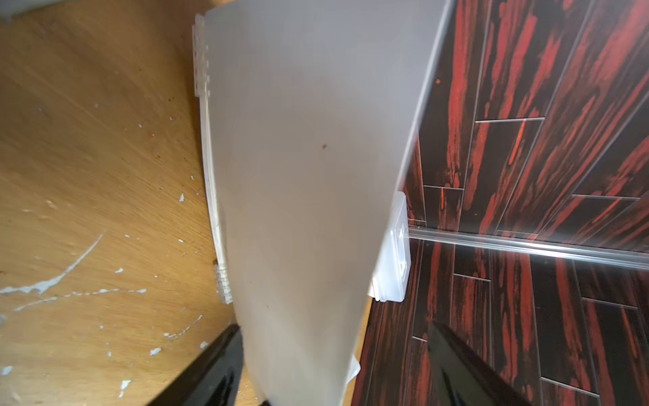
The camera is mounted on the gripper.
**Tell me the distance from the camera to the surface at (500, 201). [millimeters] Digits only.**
642

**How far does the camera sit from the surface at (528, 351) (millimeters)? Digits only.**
635

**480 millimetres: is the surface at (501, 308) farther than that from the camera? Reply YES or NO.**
YES

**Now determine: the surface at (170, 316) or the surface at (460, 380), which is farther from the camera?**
surface at (170, 316)

